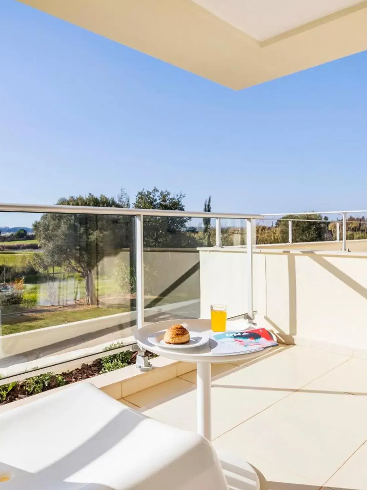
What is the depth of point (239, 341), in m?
1.357
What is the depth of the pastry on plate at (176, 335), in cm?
134.6
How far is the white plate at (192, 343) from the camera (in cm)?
140.3
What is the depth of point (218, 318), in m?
1.582
